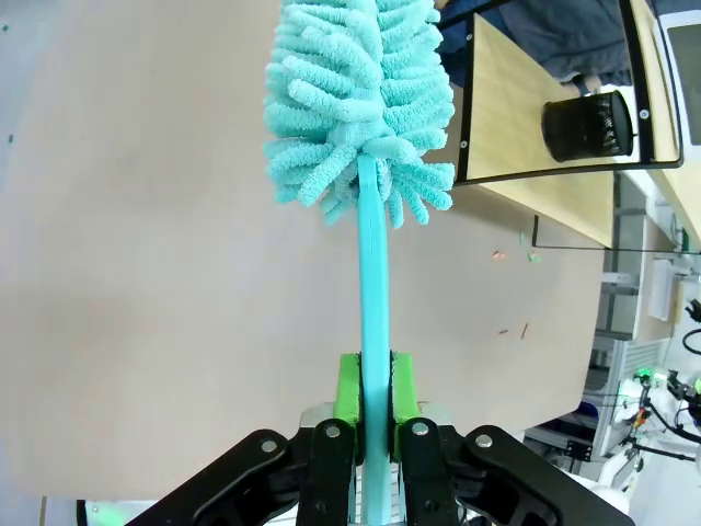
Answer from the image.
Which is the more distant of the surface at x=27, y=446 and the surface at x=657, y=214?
The surface at x=657, y=214.
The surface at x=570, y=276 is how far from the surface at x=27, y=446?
1.000m.
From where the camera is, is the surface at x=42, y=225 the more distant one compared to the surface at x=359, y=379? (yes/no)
Yes.
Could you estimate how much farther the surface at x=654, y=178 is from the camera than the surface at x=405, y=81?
0.097m.
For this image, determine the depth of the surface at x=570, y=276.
0.810m.
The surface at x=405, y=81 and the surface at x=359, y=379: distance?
0.110m.
